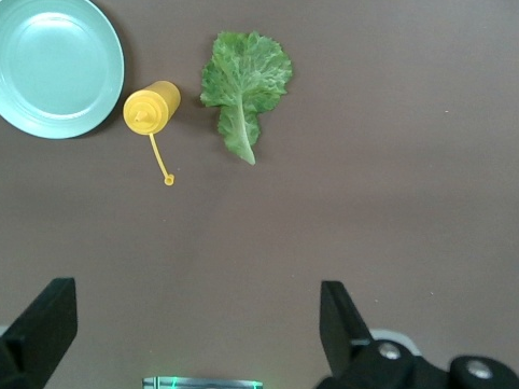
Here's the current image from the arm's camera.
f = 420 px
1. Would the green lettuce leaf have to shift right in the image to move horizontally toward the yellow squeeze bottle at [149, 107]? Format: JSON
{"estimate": "no"}
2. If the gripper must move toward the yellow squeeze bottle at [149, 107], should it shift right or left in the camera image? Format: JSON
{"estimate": "left"}
